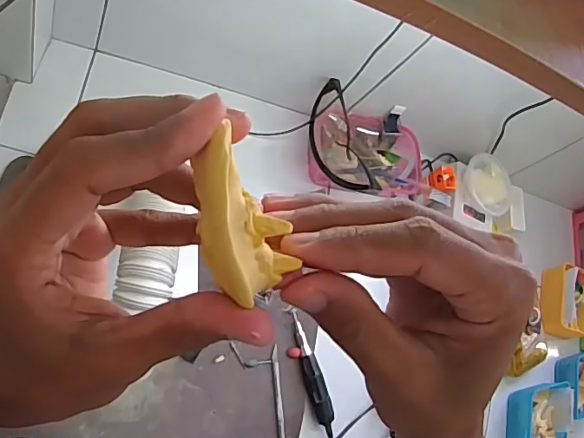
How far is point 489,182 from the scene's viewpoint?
2.793 feet

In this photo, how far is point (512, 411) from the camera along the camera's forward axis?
894mm

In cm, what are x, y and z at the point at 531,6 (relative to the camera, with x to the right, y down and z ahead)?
(13.2, -10.0, 24.3)

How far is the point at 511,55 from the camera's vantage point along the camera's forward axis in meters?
0.228

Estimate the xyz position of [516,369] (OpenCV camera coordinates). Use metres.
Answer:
(0.426, 0.277, 0.897)

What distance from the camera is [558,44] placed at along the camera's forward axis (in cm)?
24.5

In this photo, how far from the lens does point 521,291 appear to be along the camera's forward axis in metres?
0.171

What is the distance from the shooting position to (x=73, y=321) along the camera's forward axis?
0.526 ft

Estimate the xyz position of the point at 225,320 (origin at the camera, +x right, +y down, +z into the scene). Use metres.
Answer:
(-0.019, 0.030, 0.156)

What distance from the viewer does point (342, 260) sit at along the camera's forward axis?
16.8 cm

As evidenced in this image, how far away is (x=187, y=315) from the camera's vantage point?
160 mm

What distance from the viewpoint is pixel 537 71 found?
0.236 m
